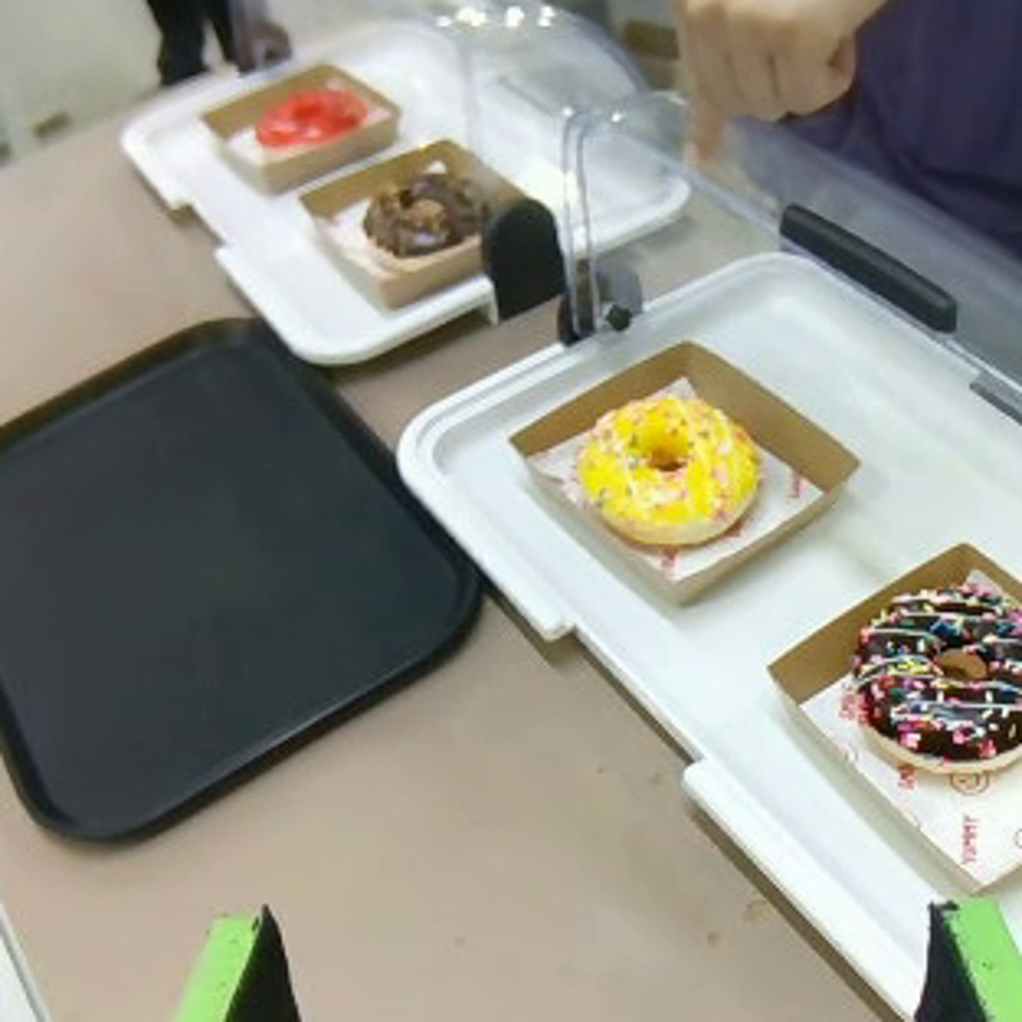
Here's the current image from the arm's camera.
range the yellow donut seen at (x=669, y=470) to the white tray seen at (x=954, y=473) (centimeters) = 15.9
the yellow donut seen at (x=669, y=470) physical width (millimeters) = 93
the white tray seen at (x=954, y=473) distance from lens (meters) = 0.643
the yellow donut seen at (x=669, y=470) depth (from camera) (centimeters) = 62.3
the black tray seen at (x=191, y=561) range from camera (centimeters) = 62.0
